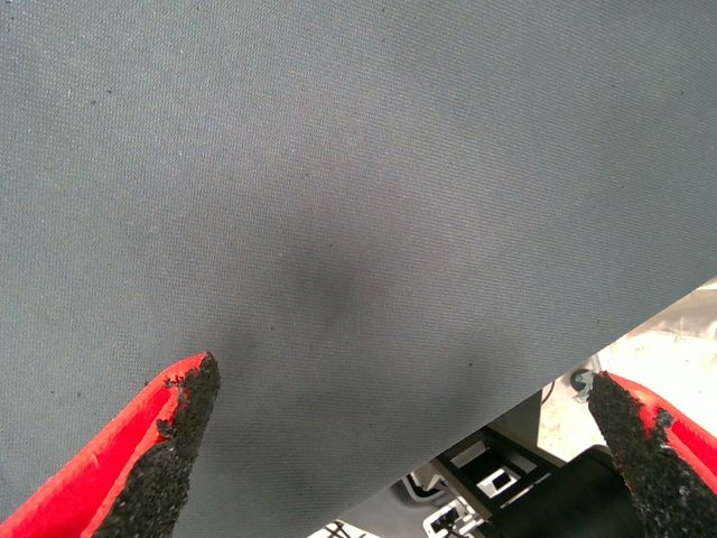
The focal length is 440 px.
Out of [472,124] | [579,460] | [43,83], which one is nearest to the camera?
[43,83]

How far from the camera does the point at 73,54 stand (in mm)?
114

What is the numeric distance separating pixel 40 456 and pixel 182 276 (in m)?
0.067

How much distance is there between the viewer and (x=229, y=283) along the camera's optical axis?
135mm

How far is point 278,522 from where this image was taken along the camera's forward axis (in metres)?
0.152

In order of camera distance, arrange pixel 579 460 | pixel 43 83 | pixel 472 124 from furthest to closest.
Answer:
pixel 579 460
pixel 472 124
pixel 43 83

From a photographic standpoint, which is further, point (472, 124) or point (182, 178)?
point (472, 124)

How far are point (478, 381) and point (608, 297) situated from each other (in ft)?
0.216

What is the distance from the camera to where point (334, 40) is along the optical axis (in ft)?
0.431

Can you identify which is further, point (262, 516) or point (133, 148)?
point (262, 516)

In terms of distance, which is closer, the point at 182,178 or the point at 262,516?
the point at 182,178

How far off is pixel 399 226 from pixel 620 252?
3.81 inches

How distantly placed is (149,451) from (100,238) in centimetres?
7.7

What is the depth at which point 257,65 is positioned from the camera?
12.7 cm

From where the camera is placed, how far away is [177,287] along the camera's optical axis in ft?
0.429

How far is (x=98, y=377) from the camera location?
5.05 inches

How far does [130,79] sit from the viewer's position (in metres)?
0.118

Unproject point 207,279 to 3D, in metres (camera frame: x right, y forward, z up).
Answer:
(-0.048, 0.133, -0.002)

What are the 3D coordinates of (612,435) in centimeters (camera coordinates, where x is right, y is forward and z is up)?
(5.2, 9.1, -3.4)

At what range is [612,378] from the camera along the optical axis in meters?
0.091

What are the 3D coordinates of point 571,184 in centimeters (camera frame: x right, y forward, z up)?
(7.8, 16.4, 3.4)

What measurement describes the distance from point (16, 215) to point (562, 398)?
1378 millimetres

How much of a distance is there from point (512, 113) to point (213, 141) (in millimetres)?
101
